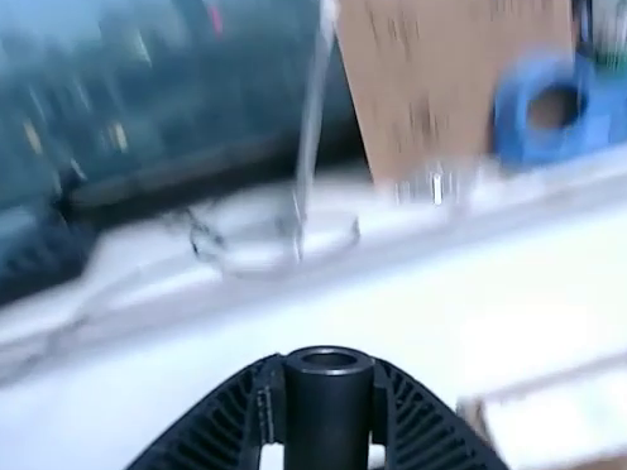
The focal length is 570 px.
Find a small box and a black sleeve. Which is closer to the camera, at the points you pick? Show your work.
Small box: pixel (584, 423), depth ≈ 53.2 cm
Black sleeve: pixel (325, 442), depth ≈ 12.3 cm
Depths: 12.3 < 53.2
Answer: black sleeve
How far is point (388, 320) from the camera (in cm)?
59.9
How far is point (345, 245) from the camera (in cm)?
61.5
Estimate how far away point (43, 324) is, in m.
0.630
